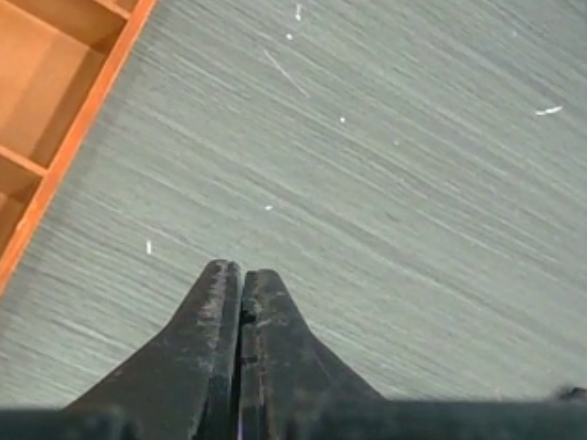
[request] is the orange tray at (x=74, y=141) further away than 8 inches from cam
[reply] Yes
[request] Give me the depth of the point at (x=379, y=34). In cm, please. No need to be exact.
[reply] 49 centimeters
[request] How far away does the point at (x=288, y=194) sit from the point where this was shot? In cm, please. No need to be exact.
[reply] 44 centimeters
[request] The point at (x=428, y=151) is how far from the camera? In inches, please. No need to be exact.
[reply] 19 inches
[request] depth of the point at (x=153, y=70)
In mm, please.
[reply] 414 millimeters
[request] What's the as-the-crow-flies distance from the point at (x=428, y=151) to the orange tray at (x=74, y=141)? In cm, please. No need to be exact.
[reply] 22 centimeters
